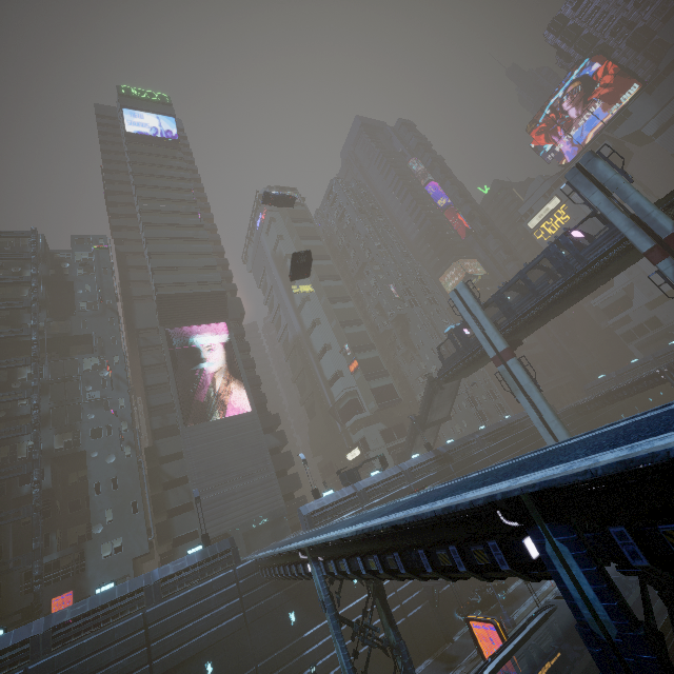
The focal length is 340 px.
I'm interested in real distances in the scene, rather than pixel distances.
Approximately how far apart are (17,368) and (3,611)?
2344 centimetres

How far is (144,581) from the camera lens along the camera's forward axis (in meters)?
23.8

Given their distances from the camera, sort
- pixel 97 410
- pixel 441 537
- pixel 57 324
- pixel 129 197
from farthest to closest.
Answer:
pixel 129 197 > pixel 57 324 > pixel 97 410 > pixel 441 537

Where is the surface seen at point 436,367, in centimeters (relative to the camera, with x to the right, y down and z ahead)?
(2038, 615, 6900)

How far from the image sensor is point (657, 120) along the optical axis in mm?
68438

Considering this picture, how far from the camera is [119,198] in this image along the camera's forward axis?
5931 cm

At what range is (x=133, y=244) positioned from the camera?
55.7 meters

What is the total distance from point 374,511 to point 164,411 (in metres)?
36.6

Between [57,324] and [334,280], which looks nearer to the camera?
[57,324]

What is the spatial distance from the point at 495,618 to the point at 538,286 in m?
24.2

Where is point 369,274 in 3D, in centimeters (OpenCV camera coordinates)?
(754, -1470, 7906)

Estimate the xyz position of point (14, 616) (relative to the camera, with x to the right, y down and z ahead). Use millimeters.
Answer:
(-27193, 23555, 28391)

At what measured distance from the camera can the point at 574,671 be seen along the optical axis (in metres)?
14.0

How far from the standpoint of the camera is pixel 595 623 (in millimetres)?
5590

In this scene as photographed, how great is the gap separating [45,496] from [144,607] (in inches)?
779

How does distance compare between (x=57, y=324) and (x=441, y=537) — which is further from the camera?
(x=57, y=324)

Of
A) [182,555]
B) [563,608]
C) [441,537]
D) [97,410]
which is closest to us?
[441,537]

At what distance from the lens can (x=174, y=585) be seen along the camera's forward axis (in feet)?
79.0

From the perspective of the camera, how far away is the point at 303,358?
7475 centimetres

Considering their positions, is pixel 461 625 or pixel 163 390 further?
pixel 163 390

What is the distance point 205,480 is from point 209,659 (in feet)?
57.1

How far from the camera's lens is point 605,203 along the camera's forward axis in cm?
2364

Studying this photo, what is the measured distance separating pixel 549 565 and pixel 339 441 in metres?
68.6
